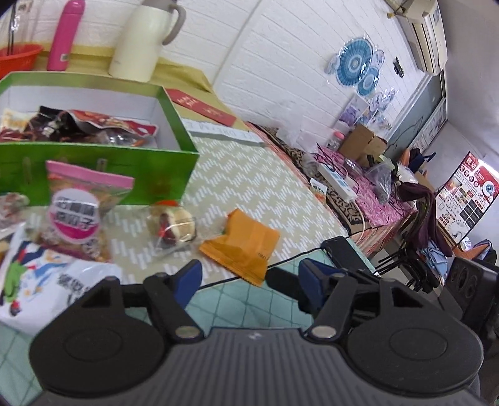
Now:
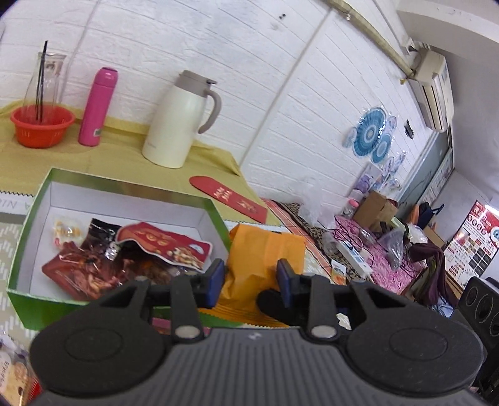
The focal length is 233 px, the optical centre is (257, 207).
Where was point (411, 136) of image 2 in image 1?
[400, 75]
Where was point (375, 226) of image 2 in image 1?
[362, 160]
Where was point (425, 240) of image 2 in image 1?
[415, 182]
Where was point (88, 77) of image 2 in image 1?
[57, 12]
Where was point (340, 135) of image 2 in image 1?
[321, 60]
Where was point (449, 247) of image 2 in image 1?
[440, 195]
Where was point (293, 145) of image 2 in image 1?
[269, 66]
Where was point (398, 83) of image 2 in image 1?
[385, 17]
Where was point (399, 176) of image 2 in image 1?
[388, 115]
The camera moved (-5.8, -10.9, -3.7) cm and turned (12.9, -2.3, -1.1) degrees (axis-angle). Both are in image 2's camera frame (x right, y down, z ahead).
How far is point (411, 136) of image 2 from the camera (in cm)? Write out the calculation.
In image 1: (400, 75)
Lens distortion: too large to triangulate
Estimated depth ~ 145.8 cm
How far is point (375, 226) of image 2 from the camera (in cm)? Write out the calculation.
In image 1: (362, 160)
Lens distortion: too large to triangulate
Estimated depth ~ 143.6 cm
